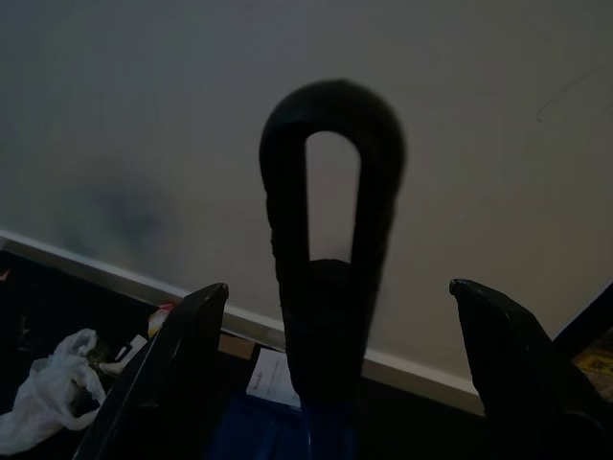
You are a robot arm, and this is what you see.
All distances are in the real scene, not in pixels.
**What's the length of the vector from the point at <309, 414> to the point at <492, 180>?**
13.7 inches

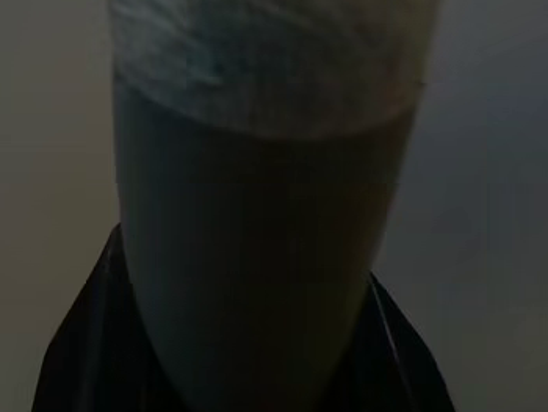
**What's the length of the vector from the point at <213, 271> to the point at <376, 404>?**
0.9 inches

